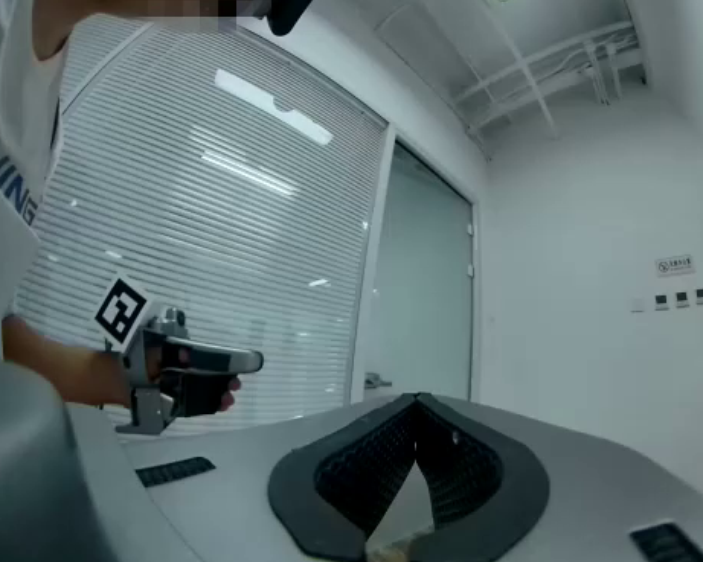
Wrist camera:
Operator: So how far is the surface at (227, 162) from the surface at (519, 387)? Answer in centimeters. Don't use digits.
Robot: one hundred ninety-eight centimetres
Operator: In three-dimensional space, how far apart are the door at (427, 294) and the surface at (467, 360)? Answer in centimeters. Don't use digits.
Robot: fifty-eight centimetres
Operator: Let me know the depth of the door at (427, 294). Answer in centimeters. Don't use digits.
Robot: one hundred thirty centimetres
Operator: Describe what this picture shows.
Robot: A wide-angle view of a white room with a glass door and a wall of horizontal blinds, with a person on the left holding a gripper device that has a square marker on it and dark gripper fingers at the bottom.
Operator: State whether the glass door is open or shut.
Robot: Shut.
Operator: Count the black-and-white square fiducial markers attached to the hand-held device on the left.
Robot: There is one black-and-white square marker on the device.
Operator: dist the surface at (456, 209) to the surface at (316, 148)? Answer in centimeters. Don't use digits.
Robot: one hundred seventeen centimetres
